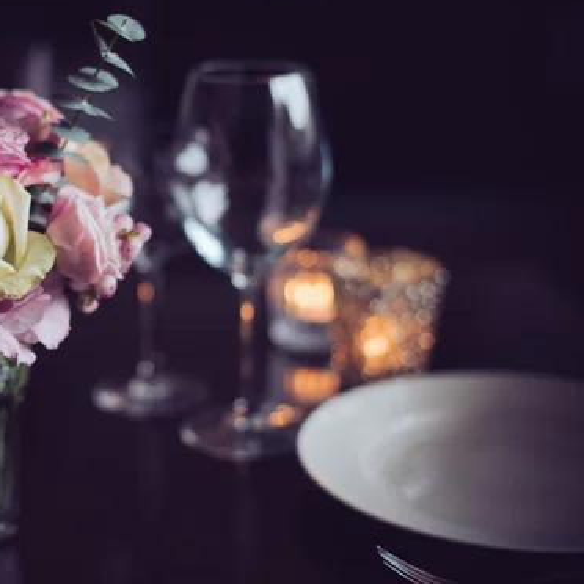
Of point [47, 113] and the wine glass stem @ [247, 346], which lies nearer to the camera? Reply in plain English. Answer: Of point [47, 113] and the wine glass stem @ [247, 346], nearest the camera position is point [47, 113].
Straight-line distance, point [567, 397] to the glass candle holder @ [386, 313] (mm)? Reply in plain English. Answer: The actual distance between point [567, 397] and the glass candle holder @ [386, 313] is close to 130 millimetres.
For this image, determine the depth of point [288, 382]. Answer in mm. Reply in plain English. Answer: Looking through the camera, point [288, 382] is about 950 millimetres away.
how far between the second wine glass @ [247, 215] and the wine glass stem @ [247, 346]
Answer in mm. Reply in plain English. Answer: The real-world distance between the second wine glass @ [247, 215] and the wine glass stem @ [247, 346] is approximately 84 millimetres.
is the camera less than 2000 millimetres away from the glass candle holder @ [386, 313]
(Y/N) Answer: Y
